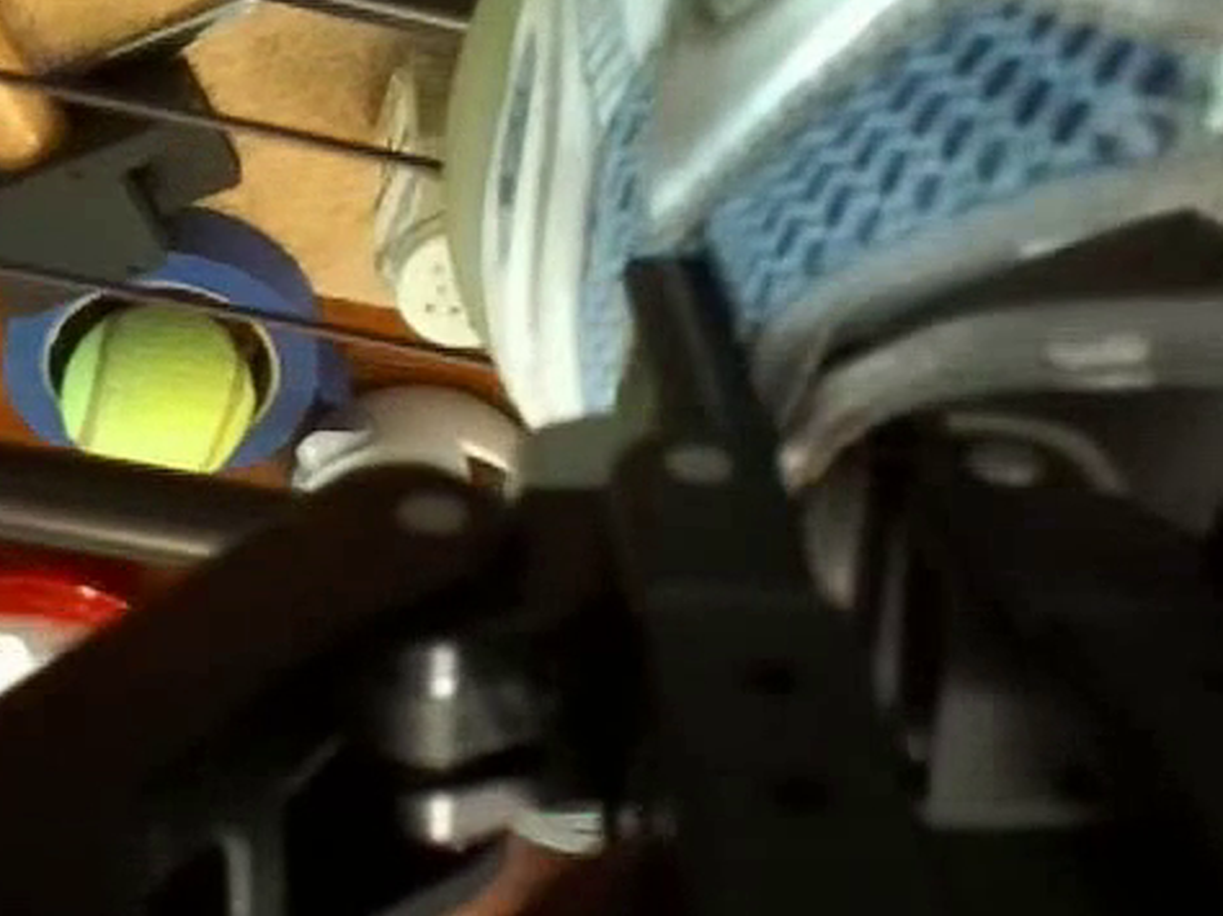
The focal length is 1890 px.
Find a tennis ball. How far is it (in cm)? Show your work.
Position in the image: (161, 393)
Endpoints: (62, 368), (256, 400)
Apparent span = √((256 − 62)² + (400 − 368)²) = 197 px
Real span ≈ 6.5 cm
Distance = focal length × real span / apparent span = 1890 × 6.5 / 197 = 62.4 cm
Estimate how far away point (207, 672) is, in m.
0.10
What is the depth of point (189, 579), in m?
0.11
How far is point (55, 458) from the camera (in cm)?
27.8
